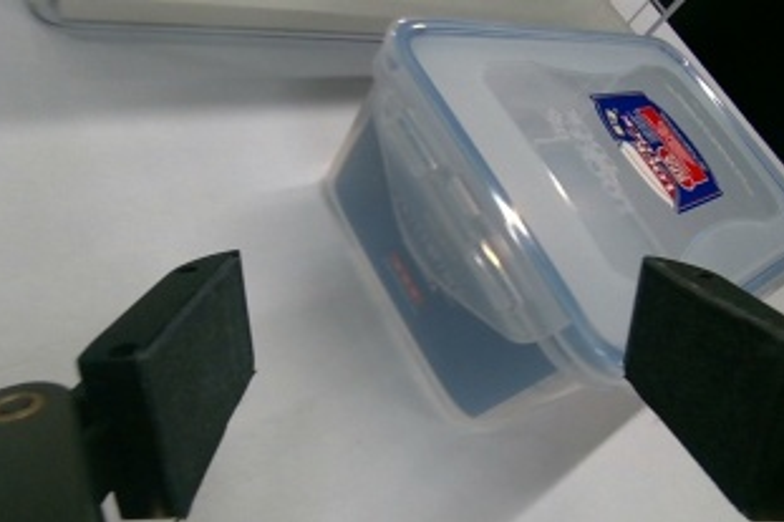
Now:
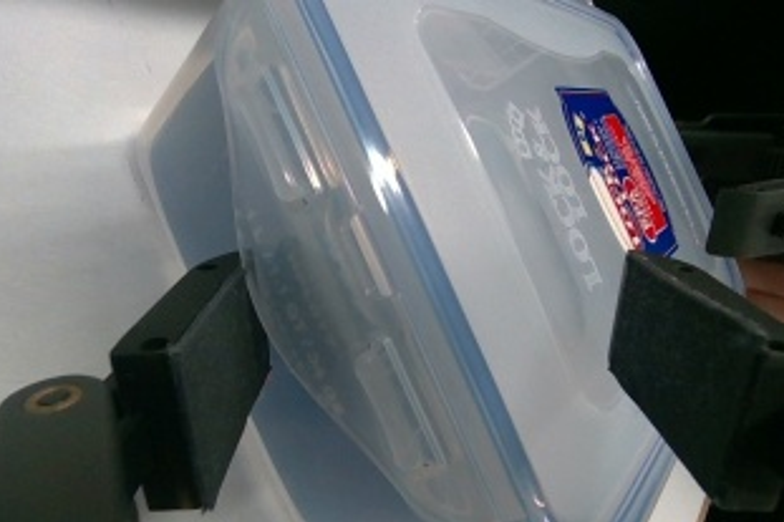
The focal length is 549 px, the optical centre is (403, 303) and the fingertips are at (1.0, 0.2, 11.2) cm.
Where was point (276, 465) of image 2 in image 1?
[426, 357]
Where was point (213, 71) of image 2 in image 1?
[371, 122]
